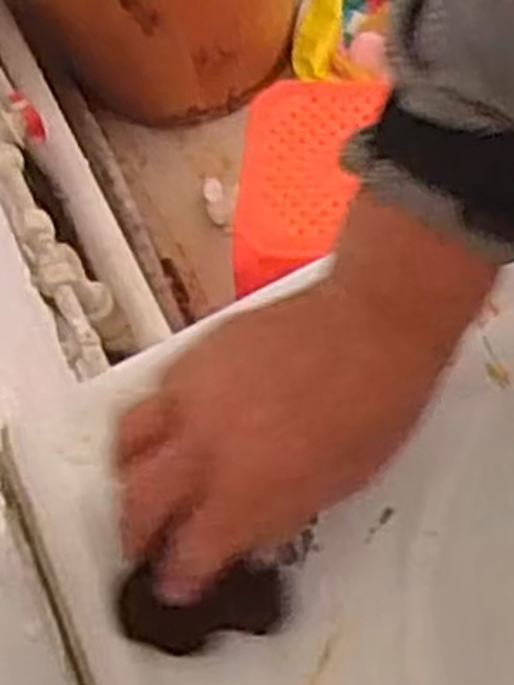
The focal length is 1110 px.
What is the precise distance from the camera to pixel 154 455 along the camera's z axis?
0.434 m

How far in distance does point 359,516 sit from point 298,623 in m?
0.049

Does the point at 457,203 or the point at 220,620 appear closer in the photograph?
the point at 457,203

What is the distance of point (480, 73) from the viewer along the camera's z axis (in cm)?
34.7

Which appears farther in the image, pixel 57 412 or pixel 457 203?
pixel 57 412

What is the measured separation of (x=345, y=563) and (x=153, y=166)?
3.203 feet

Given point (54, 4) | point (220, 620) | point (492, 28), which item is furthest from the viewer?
point (54, 4)

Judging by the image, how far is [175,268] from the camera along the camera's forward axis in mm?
1307

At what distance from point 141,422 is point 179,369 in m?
0.025

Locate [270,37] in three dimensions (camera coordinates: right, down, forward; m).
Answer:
(0.015, -0.381, 1.356)

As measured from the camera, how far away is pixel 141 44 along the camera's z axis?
1.223 meters

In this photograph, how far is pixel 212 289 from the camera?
1.299m

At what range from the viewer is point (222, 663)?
45.3 cm

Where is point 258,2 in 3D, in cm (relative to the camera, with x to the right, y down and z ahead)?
(0.0, -40.3, 128.4)

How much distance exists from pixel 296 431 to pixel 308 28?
104.1 cm

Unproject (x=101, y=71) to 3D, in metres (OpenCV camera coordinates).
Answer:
(-0.182, -0.317, 1.293)

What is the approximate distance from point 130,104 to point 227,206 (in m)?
0.172

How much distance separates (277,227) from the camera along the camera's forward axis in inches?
41.55

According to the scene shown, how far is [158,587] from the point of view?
456mm

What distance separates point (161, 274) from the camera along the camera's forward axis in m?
1.298

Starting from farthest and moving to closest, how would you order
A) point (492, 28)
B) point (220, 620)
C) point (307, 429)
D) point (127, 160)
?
point (127, 160) > point (220, 620) > point (307, 429) > point (492, 28)

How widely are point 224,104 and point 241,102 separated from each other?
0.026 meters
